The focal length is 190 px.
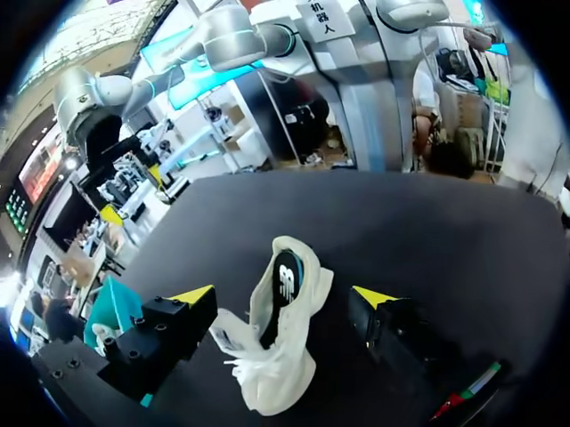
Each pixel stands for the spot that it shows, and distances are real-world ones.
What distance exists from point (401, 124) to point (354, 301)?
2.566 ft

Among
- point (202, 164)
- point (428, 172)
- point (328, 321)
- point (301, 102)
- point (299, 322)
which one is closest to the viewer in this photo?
point (299, 322)

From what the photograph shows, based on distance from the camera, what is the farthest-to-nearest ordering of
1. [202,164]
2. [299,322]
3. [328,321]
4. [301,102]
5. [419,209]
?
[202,164]
[301,102]
[419,209]
[328,321]
[299,322]

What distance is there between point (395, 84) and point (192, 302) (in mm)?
774

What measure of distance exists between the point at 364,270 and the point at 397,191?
218 millimetres

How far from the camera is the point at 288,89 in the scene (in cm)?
179.1

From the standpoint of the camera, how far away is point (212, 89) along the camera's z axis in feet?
3.78

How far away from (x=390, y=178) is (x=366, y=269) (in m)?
0.26

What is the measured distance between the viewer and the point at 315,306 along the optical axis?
0.917 ft

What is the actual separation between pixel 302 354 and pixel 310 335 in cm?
6.6

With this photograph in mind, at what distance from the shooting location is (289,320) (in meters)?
0.20

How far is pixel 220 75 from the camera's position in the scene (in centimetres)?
111.1

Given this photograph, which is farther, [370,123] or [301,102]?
[301,102]

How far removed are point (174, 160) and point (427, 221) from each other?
8.383 ft

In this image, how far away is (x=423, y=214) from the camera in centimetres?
31.7

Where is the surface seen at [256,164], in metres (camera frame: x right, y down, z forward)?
(-0.318, -0.636, 2.141)

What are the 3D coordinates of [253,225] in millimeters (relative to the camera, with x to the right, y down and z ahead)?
(-80, 20, 507)

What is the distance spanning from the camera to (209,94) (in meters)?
2.71

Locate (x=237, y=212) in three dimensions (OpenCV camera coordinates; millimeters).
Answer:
(-144, -19, 583)

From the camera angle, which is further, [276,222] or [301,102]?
[301,102]

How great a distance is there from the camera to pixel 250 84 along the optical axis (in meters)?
1.54

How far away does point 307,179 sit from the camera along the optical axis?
553mm

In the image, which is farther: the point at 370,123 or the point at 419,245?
the point at 370,123
